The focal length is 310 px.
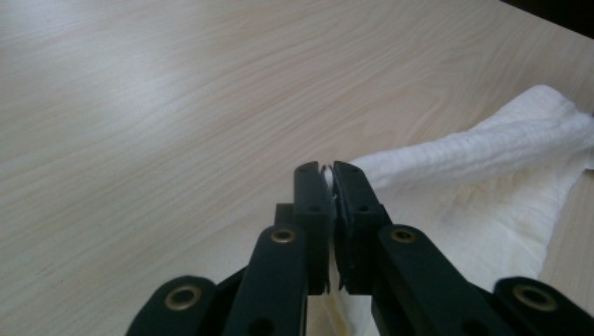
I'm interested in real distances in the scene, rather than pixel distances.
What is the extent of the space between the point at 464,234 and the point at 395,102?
0.125 meters

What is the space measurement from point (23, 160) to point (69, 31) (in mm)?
144

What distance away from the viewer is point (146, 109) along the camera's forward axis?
0.217 metres

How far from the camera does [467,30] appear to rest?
371mm

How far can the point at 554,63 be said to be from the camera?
34.7 cm

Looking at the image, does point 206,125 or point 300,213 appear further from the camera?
point 206,125

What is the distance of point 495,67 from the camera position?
1.065ft

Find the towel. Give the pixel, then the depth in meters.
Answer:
[482, 174], 0.211 meters

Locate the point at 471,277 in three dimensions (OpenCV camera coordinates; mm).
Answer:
(98, 62, 170)

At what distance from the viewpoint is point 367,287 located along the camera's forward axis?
0.078 meters

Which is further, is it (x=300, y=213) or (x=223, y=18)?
(x=223, y=18)

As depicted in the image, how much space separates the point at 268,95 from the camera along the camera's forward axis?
0.245 meters

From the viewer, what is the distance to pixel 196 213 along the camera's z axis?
174 mm

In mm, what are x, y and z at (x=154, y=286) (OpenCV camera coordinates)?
(-69, 58, 147)

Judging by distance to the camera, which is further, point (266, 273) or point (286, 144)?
point (286, 144)

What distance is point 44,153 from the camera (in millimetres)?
184

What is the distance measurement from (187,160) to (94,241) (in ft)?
0.221
